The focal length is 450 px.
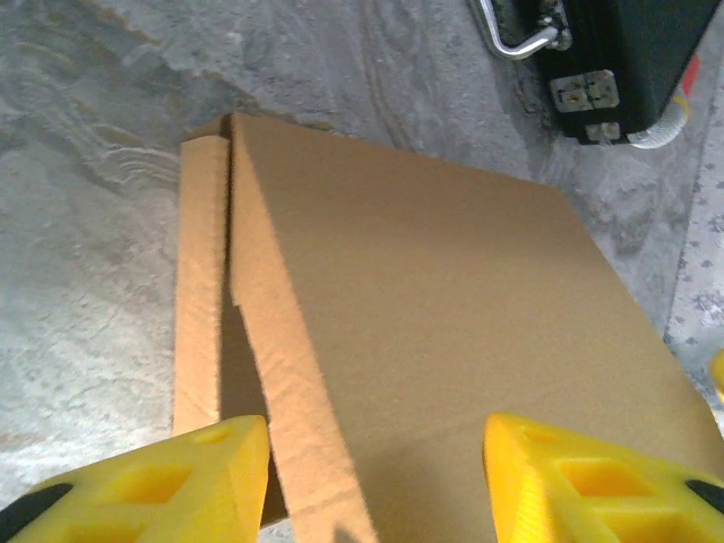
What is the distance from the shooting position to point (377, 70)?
22.0cm

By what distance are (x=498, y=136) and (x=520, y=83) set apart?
44 millimetres

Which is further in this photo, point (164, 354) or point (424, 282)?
point (164, 354)

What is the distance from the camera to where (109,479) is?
6.6 centimetres

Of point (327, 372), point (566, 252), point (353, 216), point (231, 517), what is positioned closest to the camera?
point (231, 517)

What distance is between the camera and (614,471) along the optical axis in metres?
0.068

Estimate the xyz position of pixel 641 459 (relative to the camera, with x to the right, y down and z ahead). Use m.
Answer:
(0.043, 0.029, 0.068)

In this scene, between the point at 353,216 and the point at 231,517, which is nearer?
the point at 231,517

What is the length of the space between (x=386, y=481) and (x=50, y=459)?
0.129m

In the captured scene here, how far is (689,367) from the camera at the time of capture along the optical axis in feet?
2.130

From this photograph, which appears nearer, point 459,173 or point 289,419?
point 289,419

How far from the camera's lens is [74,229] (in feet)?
0.486

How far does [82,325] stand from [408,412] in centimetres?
11.9

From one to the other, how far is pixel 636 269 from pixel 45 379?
54.0cm

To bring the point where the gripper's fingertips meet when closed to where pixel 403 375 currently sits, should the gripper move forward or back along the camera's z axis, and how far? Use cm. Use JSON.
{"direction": "forward", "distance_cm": 2.7}

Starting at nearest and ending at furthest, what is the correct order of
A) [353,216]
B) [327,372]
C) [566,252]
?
[327,372], [353,216], [566,252]

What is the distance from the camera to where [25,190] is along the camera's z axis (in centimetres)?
13.8

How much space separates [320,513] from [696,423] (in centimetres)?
19.6

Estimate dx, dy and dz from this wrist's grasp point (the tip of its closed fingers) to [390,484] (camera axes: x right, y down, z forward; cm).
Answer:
(0.4, 1.3, 0.7)

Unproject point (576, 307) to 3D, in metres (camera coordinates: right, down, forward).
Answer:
(0.095, 0.016, 0.202)

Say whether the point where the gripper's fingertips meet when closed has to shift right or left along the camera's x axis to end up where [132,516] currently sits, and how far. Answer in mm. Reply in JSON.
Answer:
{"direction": "left", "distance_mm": 32}

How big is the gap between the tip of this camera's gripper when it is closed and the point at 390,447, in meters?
0.014

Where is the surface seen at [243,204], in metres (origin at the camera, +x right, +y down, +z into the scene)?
(-0.037, -0.020, 0.134)

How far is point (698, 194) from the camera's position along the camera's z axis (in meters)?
0.631

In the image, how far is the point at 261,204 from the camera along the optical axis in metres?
0.125

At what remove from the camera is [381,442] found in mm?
104

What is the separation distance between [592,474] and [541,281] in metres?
0.135
